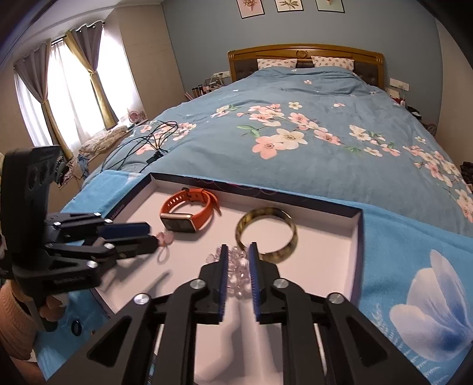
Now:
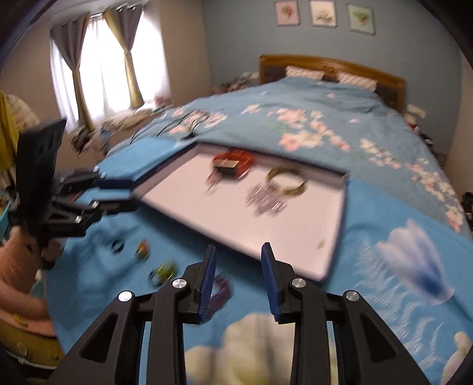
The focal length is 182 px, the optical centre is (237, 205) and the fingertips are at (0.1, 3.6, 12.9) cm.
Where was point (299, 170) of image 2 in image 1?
[285, 210]
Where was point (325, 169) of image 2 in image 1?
[326, 207]
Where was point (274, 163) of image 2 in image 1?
[247, 202]
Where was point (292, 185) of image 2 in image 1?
[277, 243]
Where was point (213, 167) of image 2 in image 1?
[164, 218]
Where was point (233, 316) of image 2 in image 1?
out of view
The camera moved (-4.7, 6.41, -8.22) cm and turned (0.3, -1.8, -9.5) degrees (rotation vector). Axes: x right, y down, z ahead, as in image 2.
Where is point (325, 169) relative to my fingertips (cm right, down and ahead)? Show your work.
Same point in image 1: (326, 207)
Lens distortion: too large to triangulate
Depth by eye ≈ 25.4 cm
Right of the camera ≈ 13.7 cm
Down from the camera ≈ -5.5 cm
From the fingertips = (right, down, depth) - fingertips = (13.7, -5.5, 25.4) - (0.1, 3.6, 12.9) = (13.6, -9.1, 12.5) cm
Between the fingers? no
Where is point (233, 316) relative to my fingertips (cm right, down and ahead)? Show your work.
Same point in image 1: out of view, so can't triangulate
Depth by eye ≈ 14.2 cm
Right of the camera ≈ -0.4 cm
Down from the camera ≈ 10.1 cm
From the fingertips = (right, down, depth) - fingertips = (-0.4, 10.1, 14.2) - (0.1, 3.6, 12.9) = (-0.5, 6.5, 1.3) cm
Between the fingers? no
